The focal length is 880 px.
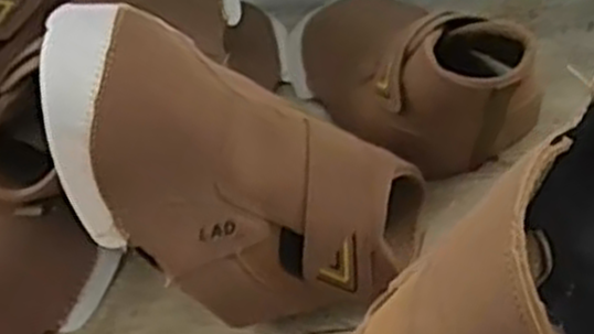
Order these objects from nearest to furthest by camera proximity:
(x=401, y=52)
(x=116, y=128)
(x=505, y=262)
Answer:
(x=505, y=262), (x=116, y=128), (x=401, y=52)

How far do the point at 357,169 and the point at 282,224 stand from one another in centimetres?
6.2

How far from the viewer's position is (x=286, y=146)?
1.859 feet

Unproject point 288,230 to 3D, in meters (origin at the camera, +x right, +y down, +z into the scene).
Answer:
(-0.005, 0.041, 0.561)

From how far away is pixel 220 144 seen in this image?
54.9 cm

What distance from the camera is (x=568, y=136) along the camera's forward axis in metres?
0.358

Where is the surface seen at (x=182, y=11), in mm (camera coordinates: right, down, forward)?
(-84, -116, 700)

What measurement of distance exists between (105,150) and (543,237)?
0.827 feet

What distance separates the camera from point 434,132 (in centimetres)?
63.6

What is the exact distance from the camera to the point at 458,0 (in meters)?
0.888

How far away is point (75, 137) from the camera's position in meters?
0.486

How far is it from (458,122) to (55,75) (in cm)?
28.0

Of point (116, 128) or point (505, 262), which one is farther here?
point (116, 128)

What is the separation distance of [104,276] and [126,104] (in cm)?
18.2

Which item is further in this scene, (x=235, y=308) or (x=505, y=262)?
(x=235, y=308)

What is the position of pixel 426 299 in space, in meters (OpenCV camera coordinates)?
(0.051, 0.051, 0.337)

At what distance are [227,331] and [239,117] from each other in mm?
154

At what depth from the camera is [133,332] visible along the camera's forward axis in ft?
2.058

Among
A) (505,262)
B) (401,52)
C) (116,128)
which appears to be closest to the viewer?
(505,262)

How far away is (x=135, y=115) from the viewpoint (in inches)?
20.76

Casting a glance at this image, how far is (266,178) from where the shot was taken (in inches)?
21.92

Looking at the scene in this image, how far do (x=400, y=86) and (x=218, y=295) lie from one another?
8.03 inches
